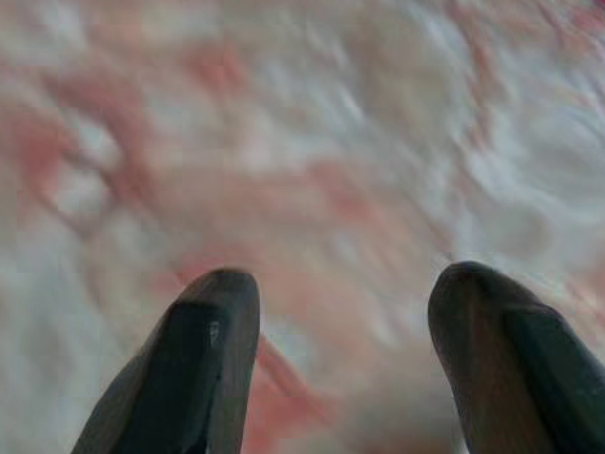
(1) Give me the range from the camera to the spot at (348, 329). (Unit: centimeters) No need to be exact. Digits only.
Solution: 25
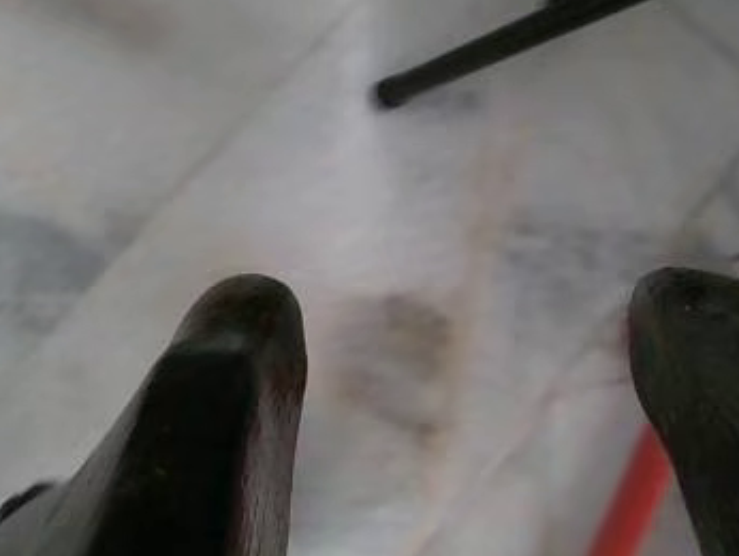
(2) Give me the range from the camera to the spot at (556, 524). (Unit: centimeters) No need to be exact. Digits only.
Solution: 67
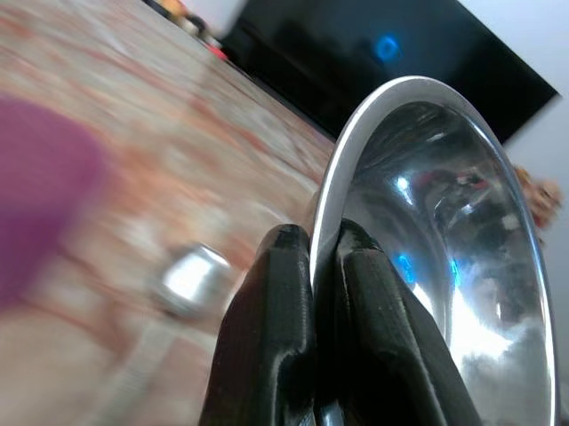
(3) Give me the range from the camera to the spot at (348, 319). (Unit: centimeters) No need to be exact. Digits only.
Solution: 6
